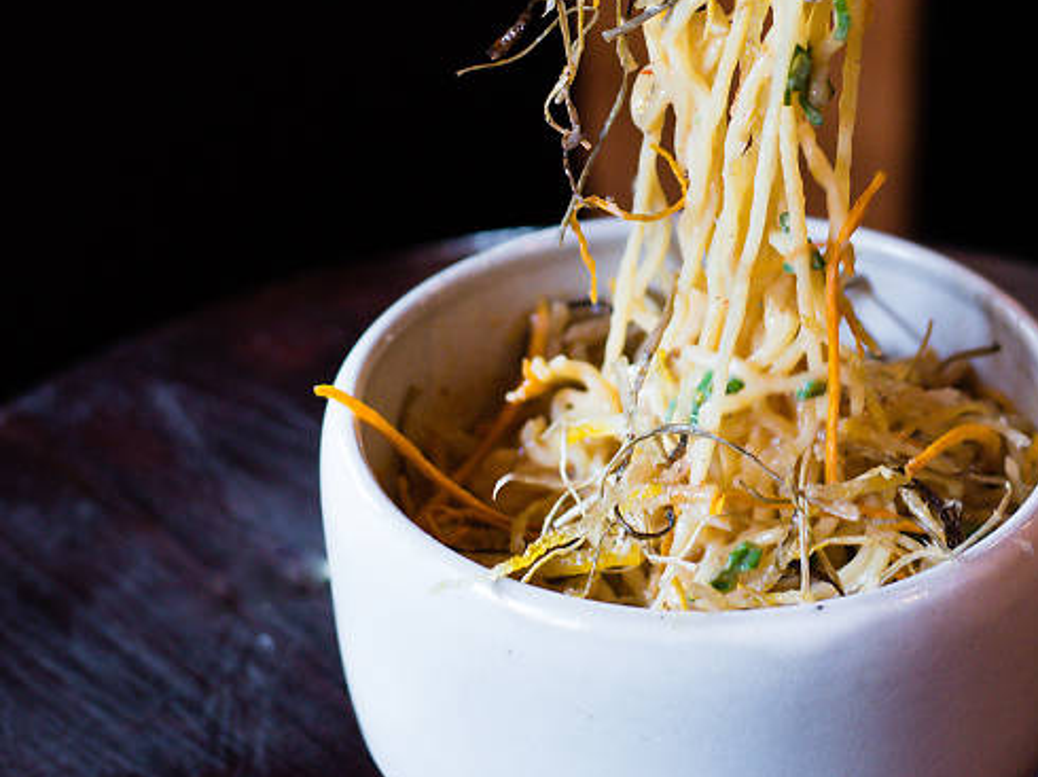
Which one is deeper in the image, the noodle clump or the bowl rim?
noodle clump
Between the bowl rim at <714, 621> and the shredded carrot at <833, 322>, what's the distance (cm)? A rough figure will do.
7
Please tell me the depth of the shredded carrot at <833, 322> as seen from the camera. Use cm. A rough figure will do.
41
